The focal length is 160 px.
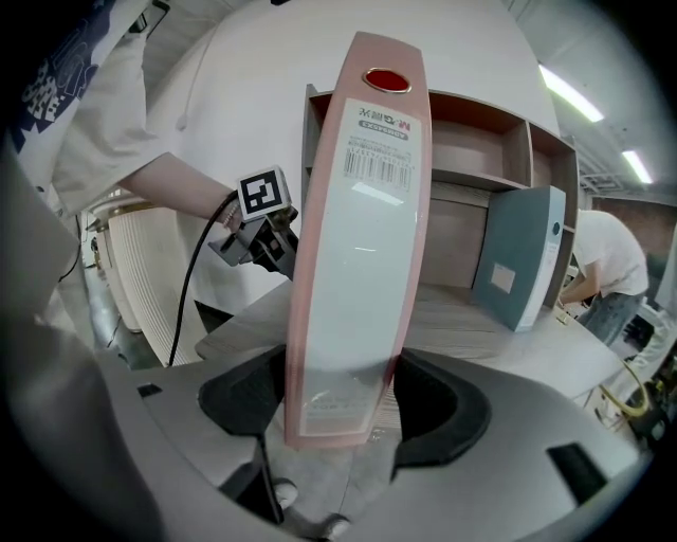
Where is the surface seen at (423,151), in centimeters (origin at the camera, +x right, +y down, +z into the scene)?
(4.5, -6.3, 6.9)

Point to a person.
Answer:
(608, 264)

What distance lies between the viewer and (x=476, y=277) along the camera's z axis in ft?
1.468

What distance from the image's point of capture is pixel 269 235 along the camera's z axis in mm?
212

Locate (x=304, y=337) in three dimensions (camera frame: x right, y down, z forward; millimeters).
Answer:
(-16, 30, 66)

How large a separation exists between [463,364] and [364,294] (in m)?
0.055

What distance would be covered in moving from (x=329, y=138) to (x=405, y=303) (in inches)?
3.43

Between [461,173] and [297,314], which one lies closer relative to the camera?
[297,314]

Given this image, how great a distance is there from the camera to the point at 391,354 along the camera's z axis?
0.241 ft

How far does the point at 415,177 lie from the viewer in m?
0.069

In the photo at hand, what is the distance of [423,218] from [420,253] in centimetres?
1.8

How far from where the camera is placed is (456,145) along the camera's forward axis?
1.252 feet

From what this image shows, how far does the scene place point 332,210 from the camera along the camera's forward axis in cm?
6.5

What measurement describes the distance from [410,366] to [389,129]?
4.64 inches

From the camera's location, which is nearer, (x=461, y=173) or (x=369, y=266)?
(x=369, y=266)

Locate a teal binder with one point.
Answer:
(524,255)

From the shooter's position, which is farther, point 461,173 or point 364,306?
point 461,173

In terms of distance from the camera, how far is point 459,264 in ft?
1.580

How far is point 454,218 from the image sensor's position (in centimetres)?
44.9
